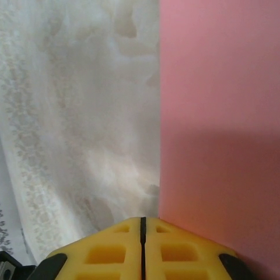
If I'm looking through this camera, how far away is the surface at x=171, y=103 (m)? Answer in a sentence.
The range from the camera to the surface at x=171, y=103 is 0.074 m.
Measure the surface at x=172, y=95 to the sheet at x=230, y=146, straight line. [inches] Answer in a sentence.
Taking depth into account, the surface at x=172, y=95 and the sheet at x=230, y=146 are 1.0 in apart.
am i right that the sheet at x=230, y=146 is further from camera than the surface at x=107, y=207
no
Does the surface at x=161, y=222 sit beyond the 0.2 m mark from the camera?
no
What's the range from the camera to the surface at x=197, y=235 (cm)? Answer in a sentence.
In camera coordinates, the surface at x=197, y=235 has a depth of 7.4 cm.
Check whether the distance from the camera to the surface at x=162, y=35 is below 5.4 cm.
no
